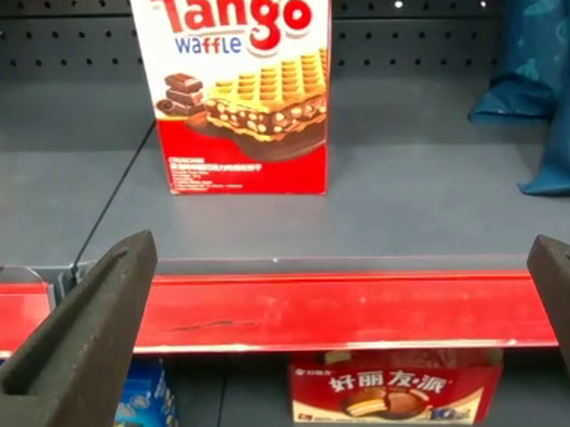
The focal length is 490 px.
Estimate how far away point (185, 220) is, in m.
0.30
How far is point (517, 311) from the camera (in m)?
0.27
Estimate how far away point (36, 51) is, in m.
0.50
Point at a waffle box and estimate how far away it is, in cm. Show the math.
Position in the image: (235, 48)
Edges: (151, 94), (327, 94)
Apparent span = 327 − 151 = 176 px
True span ≈ 10.6 cm
Distance from the camera = focal length × true span ÷ apparent span = 490 × 10.6 ÷ 176 = 29.5 cm
